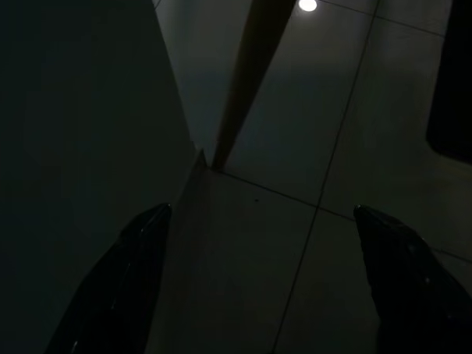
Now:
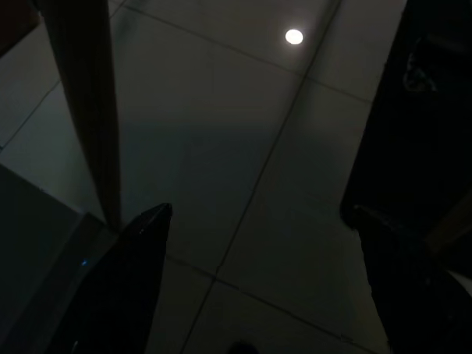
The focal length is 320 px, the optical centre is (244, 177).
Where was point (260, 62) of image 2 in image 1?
[329, 6]
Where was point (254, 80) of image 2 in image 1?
[326, 23]
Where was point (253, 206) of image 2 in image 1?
[342, 138]
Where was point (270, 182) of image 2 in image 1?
[354, 116]
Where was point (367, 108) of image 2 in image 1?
[439, 41]
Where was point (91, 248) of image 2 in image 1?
[203, 184]
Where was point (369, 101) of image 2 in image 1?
[440, 34]
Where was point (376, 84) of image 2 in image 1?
[445, 16]
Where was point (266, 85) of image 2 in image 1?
[337, 27]
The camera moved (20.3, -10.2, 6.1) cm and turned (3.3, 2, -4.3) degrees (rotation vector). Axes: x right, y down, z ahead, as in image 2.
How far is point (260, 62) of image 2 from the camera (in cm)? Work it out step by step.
In image 1: (329, 6)
Lens distortion: small
With the camera's turn undone = (329, 6) rotated by (-3.3, -2, 4.3) degrees = (326, 37)
Shift in x = 326 − 260 = 66 px
Pixels from centre = 326 − 244 = 82 px
Depth = (focal length × move right − pixels from centre × move ahead) ÷ shift = (320 × 20.3 − 82 × 6.1) ÷ 66 = (6496 − 500.2) ÷ 66 = 5995.8 ÷ 66 = 90.8 cm
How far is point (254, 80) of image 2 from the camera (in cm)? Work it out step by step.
In image 1: (326, 23)
Lens distortion: small
With the camera's turn undone = (326, 23) rotated by (-3.3, -2, 4.3) degrees = (323, 52)
Shift in x = 323 − 254 = 69 px
Pixels from centre = 323 − 244 = 79 px
Depth = (focal length × move right − pixels from centre × move ahead) ÷ shift = (320 × 20.3 − 79 × 6.1) ÷ 69 = (6496 − 481.9) ÷ 69 = 6014.1 ÷ 69 = 87.2 cm
